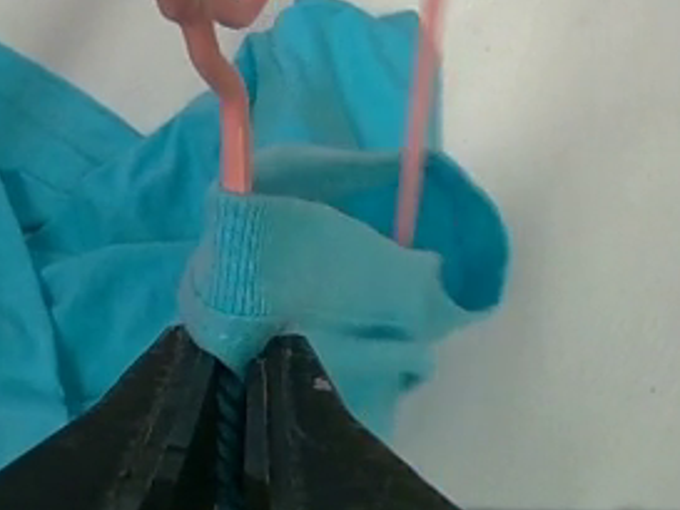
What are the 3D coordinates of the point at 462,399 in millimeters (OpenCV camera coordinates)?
(52, 62, 425)

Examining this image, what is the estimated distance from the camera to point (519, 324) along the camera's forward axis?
43.2cm

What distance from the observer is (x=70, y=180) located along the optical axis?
1.402ft

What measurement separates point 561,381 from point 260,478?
35.3 cm

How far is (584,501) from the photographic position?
1.376ft

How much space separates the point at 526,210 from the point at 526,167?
0.77 inches

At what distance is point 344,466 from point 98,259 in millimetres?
332

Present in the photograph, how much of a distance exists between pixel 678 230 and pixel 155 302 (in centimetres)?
23.3

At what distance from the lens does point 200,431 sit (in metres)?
0.109

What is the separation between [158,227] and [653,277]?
21.9 centimetres

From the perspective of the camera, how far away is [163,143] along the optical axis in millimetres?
428

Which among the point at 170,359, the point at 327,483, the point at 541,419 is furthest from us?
the point at 541,419

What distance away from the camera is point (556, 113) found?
17.74 inches

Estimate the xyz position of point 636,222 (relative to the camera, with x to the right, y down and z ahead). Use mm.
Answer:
(131, -14, 443)

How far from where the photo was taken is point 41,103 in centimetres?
43.6

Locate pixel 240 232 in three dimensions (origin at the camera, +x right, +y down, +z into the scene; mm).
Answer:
(-14, -3, 133)

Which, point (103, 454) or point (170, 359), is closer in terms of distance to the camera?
point (103, 454)

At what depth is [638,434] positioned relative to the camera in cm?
42.6

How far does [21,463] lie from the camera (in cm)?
8.9

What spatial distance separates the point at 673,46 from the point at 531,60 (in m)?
0.067

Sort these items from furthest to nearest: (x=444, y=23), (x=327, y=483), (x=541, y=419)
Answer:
1. (x=444, y=23)
2. (x=541, y=419)
3. (x=327, y=483)

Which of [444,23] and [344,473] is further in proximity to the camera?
[444,23]
